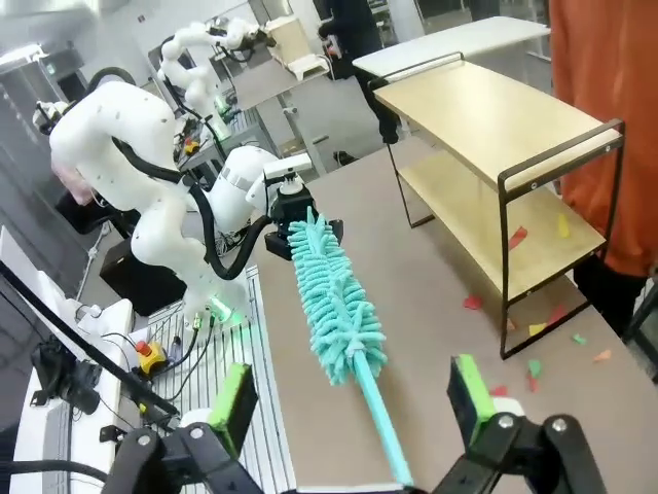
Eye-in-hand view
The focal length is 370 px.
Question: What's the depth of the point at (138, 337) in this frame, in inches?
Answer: 47.1 inches

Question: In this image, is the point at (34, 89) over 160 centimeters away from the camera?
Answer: Yes

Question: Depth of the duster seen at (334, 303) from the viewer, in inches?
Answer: 15.2 inches

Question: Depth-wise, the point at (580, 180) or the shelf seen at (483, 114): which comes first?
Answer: The shelf seen at (483, 114)

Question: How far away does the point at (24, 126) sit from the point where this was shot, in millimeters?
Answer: 2985 millimeters

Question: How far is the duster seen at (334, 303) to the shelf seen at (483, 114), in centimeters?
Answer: 32.7 centimeters

